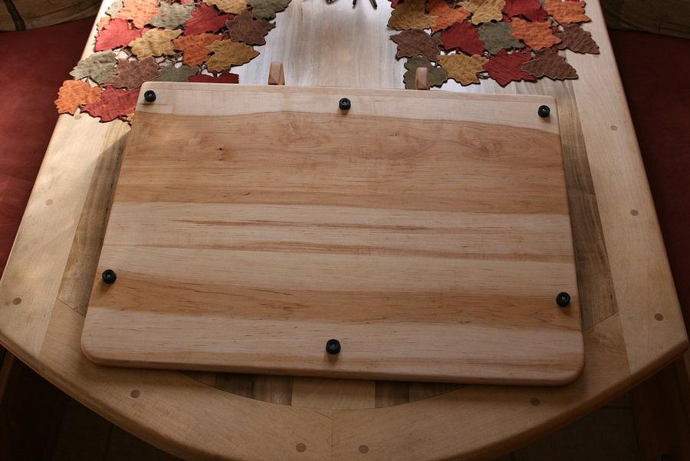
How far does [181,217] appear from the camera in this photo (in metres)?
1.28

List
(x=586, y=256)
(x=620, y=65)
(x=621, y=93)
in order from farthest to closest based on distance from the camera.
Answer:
(x=620, y=65)
(x=621, y=93)
(x=586, y=256)

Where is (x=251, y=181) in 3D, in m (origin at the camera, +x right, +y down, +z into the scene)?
(-0.17, -0.09, 1.32)

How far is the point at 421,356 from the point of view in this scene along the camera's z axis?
1140 millimetres

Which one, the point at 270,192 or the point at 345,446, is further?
the point at 270,192

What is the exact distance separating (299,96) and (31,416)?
105cm

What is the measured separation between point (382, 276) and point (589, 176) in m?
0.51

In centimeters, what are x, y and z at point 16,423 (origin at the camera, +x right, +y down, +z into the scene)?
(-78, 46, 168)

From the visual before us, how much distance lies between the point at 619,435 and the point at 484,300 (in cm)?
96

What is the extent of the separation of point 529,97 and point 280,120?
0.50m

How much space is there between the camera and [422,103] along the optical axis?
4.63 feet

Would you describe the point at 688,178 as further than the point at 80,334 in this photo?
Yes

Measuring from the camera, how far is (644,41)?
193 cm

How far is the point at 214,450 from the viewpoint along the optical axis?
1100 millimetres

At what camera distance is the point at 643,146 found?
173cm

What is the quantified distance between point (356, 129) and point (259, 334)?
0.46 metres

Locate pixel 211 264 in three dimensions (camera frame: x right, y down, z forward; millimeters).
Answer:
(-230, 58, 1227)

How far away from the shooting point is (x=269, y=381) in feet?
3.84

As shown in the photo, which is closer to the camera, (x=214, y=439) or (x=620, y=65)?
(x=214, y=439)

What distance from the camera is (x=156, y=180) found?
132 cm

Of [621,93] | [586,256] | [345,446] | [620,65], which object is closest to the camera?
[345,446]

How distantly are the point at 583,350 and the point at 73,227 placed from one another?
951mm

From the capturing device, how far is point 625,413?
6.32 feet
